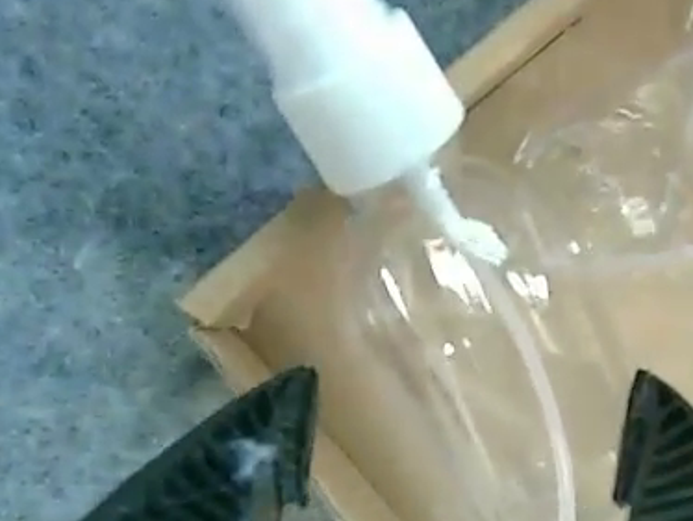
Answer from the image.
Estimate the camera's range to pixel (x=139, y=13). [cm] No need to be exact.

approximately 17 cm

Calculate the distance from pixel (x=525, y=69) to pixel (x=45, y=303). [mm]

approximately 108 mm

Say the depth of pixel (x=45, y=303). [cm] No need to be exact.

approximately 17 cm

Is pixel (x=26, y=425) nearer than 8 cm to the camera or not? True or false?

false

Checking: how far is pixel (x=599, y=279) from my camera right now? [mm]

approximately 175 mm

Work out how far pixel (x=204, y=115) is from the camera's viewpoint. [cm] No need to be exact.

approximately 17 cm

